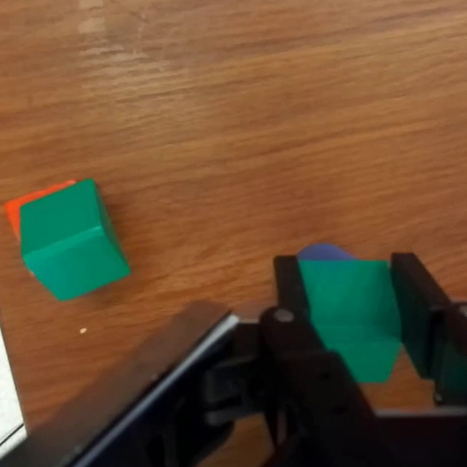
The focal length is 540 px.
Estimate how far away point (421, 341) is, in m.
0.13
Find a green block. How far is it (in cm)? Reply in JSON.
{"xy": [70, 248], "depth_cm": 17.9}
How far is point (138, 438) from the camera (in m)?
0.09
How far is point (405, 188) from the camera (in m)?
0.23
